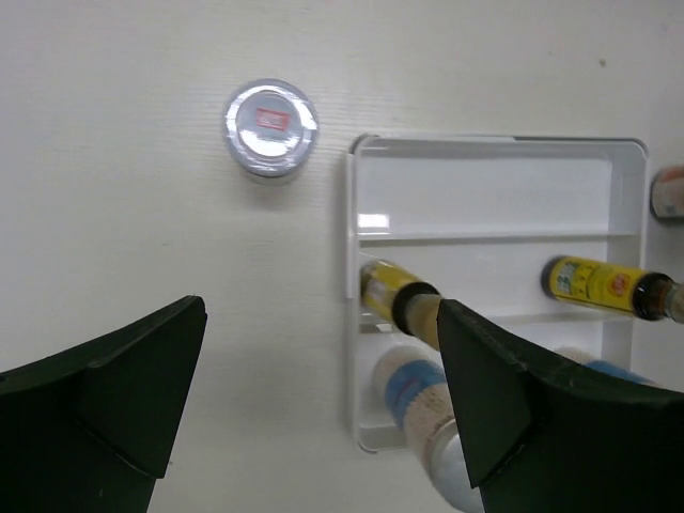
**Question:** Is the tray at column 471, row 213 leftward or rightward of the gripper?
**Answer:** Confirmed: right.

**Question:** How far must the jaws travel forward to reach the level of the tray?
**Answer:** Around 19.8 centimetres forward.

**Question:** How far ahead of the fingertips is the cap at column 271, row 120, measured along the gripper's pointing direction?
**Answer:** 15.8 centimetres in the pointing direction.

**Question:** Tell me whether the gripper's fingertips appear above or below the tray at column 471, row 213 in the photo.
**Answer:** In the photo, the gripper's fingertips are below the tray at column 471, row 213.

